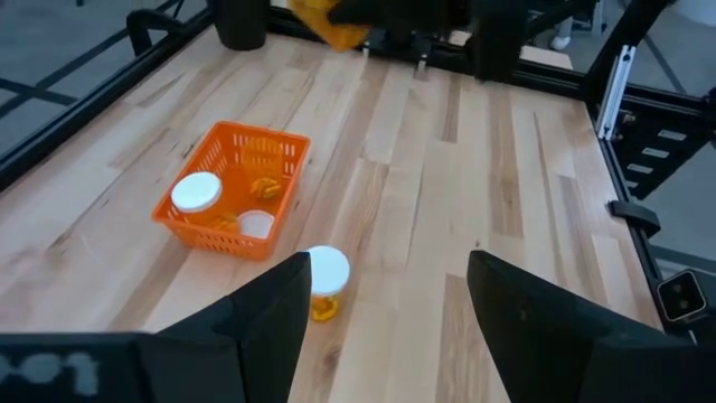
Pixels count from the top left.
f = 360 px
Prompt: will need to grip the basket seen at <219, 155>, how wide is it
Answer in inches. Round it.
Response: Around 5 in, I'd say.

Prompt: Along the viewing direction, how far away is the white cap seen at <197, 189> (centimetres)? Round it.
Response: 33 cm.

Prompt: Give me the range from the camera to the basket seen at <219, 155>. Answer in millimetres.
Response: Estimated at 426 mm.

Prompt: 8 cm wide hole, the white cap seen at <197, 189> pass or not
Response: yes

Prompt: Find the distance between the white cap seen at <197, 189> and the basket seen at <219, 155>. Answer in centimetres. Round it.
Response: It's about 10 cm.

